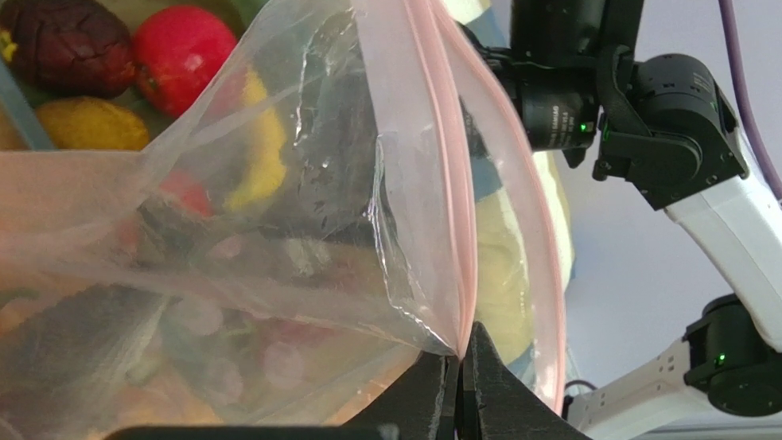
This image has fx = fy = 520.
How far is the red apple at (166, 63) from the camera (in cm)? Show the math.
Physical size ~ 7.8 cm
Endpoints: (143, 93), (208, 12)
Size in the image = sqrt((208 - 143)**2 + (93 - 12)**2) = 104 px
Depth = focal length * physical size / size in the image = 520 * 7.8 / 104 = 39.0 cm
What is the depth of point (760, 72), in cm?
63.0
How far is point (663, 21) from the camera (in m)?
0.646
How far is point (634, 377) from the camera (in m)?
0.546
